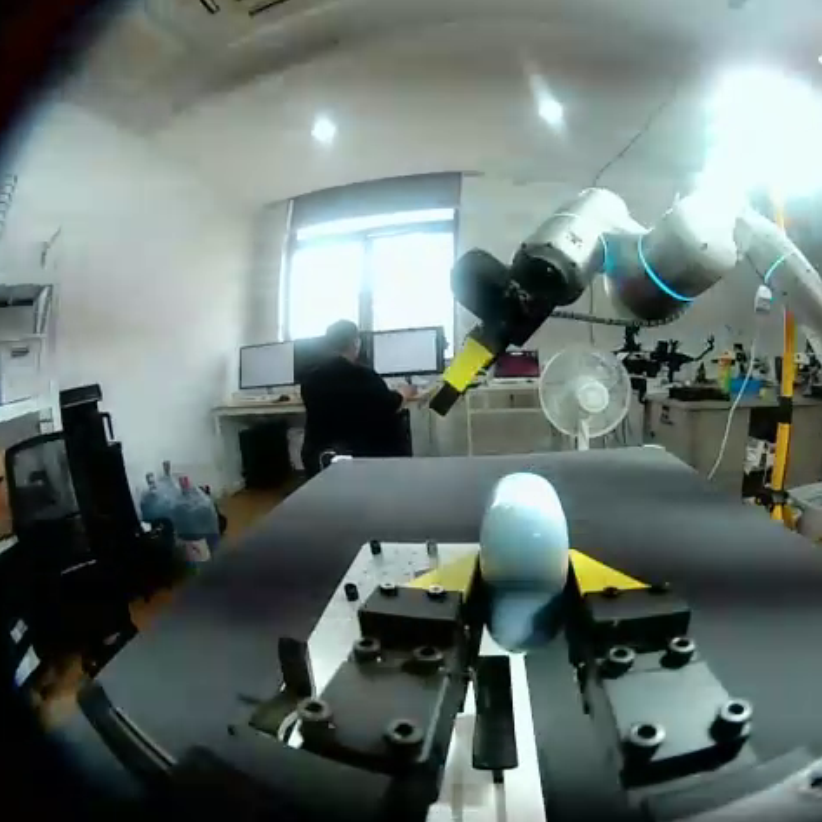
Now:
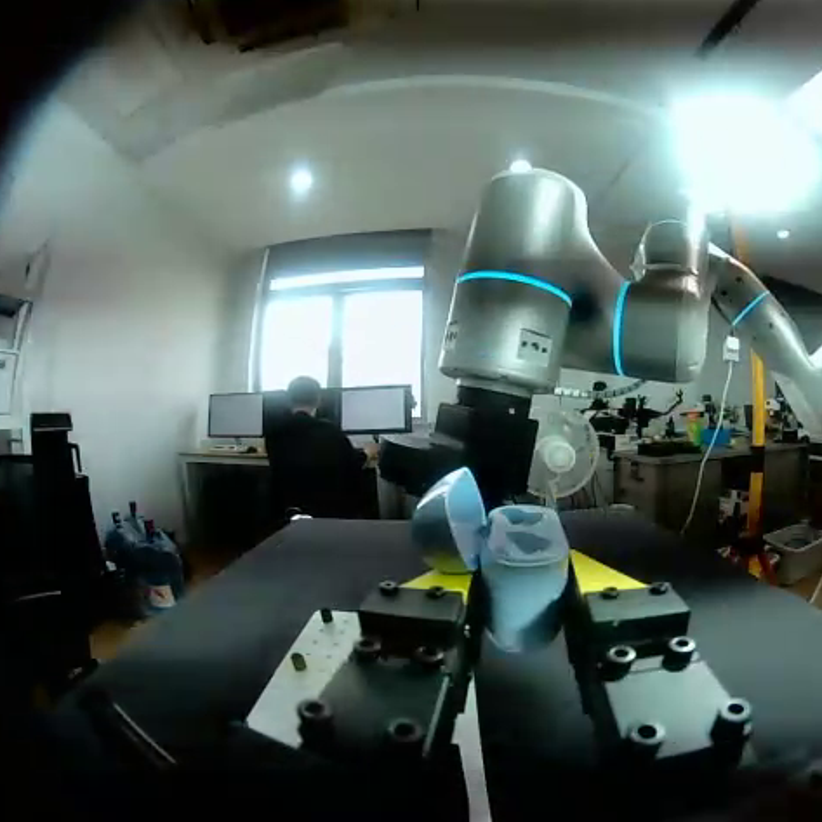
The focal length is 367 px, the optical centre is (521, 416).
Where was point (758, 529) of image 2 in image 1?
[783, 482]
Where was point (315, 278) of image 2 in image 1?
[342, 226]
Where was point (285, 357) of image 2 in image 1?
[315, 304]
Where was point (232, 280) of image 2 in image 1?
[256, 235]
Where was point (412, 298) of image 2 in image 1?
[443, 240]
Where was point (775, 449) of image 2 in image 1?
[803, 403]
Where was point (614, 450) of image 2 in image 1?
[645, 393]
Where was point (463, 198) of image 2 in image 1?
[491, 142]
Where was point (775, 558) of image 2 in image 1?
[798, 513]
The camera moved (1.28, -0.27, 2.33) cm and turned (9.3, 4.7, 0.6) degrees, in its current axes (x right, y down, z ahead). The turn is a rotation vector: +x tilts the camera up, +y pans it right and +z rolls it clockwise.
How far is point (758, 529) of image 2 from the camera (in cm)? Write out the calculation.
Match in image 1: (783, 482)
Lens distortion: too large to triangulate
Estimated depth ≈ 86.5 cm
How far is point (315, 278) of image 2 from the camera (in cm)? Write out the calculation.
Match in image 1: (342, 226)
Lens distortion: too large to triangulate
Estimated depth ≈ 265.6 cm
